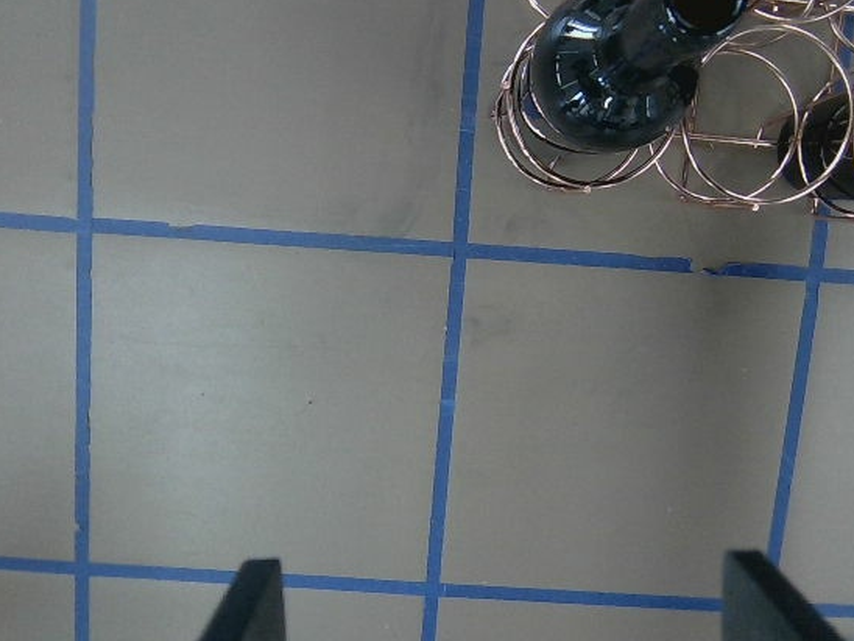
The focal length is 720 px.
Check whether the bottle near x=616, y=58 sits less than 10 cm away from the jaw tips. Yes or no?
no
